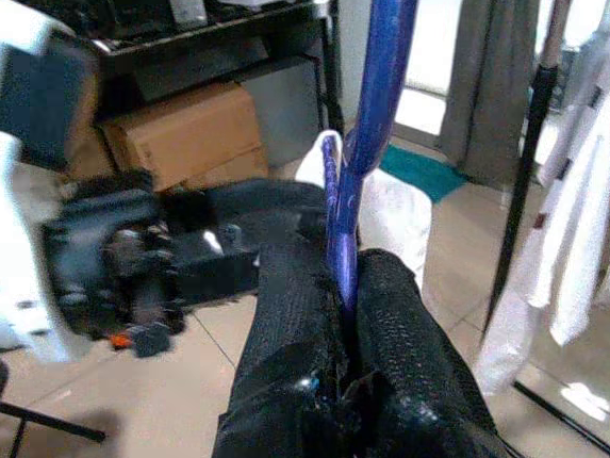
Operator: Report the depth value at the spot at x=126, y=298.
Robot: 14.1 centimetres
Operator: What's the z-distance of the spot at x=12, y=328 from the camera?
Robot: 13.3 centimetres
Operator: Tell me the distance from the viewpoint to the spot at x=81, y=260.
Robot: 13.3 centimetres
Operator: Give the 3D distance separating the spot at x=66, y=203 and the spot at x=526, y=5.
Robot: 128.4 centimetres
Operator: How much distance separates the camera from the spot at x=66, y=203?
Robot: 13.9 centimetres
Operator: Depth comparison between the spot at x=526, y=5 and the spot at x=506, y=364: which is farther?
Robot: the spot at x=526, y=5
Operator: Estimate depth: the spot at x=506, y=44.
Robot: 114.6 centimetres
